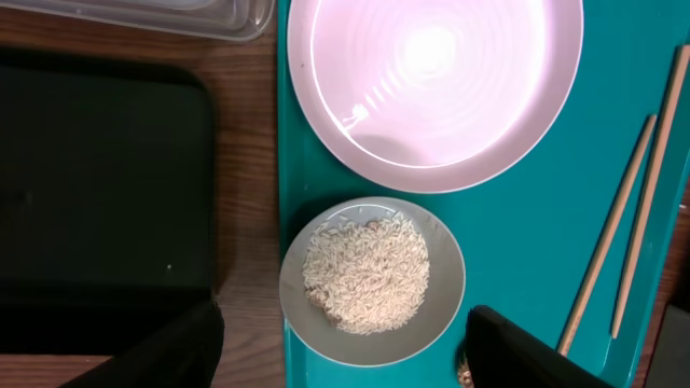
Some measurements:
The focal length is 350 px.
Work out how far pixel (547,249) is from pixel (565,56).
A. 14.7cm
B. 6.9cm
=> A. 14.7cm
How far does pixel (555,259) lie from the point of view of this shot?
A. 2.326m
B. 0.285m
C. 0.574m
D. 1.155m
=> B. 0.285m
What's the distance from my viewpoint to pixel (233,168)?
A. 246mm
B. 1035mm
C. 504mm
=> A. 246mm
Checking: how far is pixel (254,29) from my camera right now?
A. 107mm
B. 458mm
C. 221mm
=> C. 221mm
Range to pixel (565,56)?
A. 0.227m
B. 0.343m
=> A. 0.227m
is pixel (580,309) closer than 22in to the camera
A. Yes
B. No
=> A. Yes
